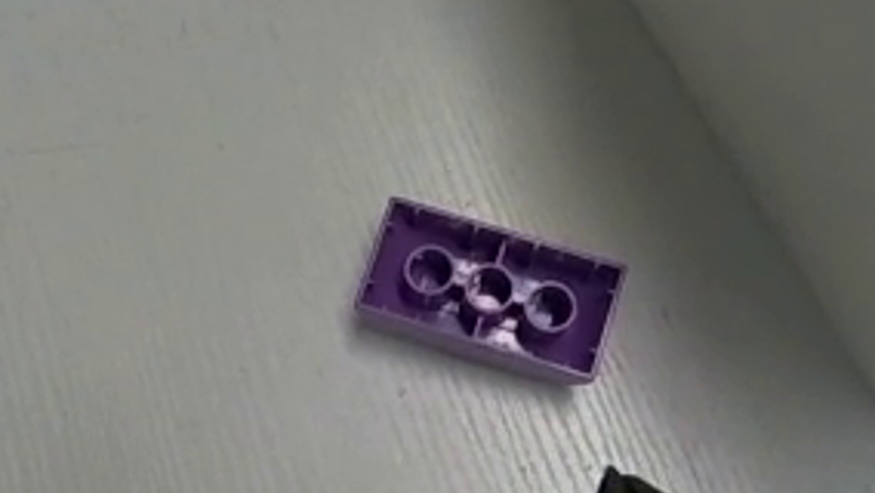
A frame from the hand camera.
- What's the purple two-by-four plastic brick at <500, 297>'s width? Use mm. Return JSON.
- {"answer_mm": 34}
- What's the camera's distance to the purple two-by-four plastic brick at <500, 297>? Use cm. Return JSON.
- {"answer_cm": 31.9}
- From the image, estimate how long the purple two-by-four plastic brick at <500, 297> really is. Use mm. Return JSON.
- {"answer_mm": 63}
